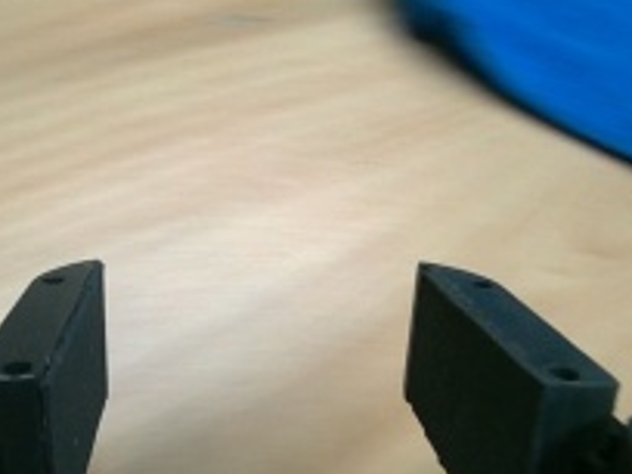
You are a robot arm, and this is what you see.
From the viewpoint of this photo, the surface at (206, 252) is 15.3 centimeters away.
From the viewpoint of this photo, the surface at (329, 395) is 14.3 centimeters away.
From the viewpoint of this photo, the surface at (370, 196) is 18.1 centimeters away.
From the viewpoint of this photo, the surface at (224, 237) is 15.7 centimeters away.
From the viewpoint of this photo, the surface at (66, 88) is 16.6 centimeters away.
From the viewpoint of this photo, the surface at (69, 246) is 14.1 centimeters away.
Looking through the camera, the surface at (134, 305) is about 13.9 centimeters away.
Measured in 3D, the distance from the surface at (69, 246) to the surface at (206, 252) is 3.1 centimeters.
